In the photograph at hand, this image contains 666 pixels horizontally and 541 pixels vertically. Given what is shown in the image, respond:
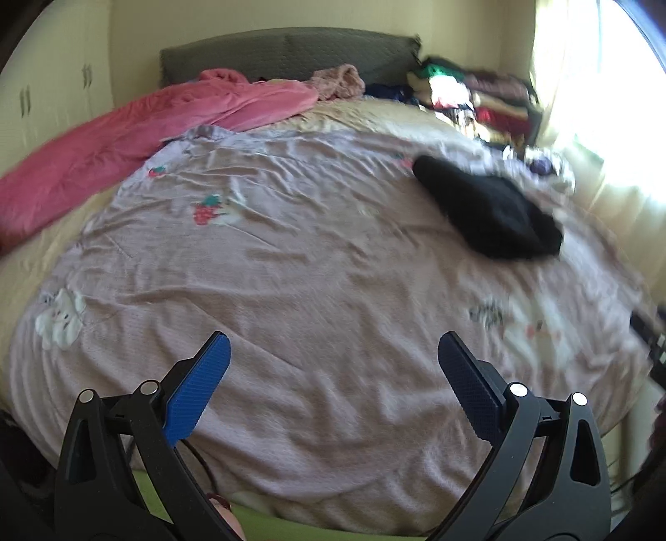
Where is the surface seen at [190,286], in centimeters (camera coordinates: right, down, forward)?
(-14.1, 2.0, 22.6)

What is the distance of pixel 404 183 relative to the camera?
0.43m

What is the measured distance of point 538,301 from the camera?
0.781 feet

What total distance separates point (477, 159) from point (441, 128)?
0.49m

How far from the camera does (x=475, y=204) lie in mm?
292

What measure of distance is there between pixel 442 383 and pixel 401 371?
0.120 feet

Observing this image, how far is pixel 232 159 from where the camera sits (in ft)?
1.54

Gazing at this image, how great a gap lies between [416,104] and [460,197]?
1.55 metres

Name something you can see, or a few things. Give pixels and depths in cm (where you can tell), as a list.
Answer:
- lilac printed bedspread (299, 283): 24.6 cm
- pink duvet (125, 145)
- folded black garment (491, 216): 26.6 cm

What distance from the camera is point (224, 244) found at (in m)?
0.28

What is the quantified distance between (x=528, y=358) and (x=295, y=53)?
2.19 metres

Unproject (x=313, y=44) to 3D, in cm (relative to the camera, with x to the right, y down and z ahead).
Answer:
(-14.7, -169.9, 142.6)

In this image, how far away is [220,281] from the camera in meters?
0.24

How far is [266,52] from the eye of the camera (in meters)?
1.42

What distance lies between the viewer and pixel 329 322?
0.22 meters

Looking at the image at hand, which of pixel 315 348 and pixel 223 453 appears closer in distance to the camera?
pixel 223 453

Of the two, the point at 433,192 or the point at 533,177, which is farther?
the point at 533,177

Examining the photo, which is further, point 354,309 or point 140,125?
point 140,125
